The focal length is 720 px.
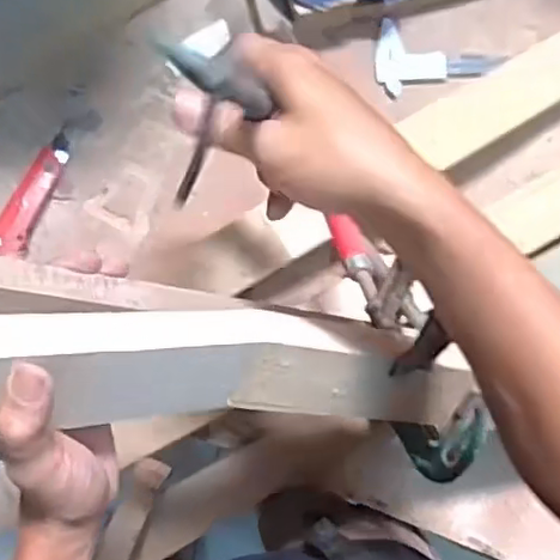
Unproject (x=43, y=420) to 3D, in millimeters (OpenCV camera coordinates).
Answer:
(-107, 65, 318)

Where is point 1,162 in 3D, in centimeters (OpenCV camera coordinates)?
(-27.2, -11.1, 71.4)

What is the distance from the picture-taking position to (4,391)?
1.034 feet

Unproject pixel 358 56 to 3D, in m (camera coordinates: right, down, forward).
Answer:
(0.079, -0.222, 0.766)

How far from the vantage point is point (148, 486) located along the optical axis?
62.1 centimetres

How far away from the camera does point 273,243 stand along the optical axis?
669 mm

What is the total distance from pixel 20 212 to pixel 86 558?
410 mm

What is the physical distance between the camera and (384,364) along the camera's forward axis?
479mm

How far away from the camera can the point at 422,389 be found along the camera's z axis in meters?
0.510

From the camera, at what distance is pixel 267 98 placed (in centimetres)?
39.2

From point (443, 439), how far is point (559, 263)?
0.245 meters

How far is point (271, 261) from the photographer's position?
26.35 inches

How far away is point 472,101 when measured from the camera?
715mm

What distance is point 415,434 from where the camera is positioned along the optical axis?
578mm
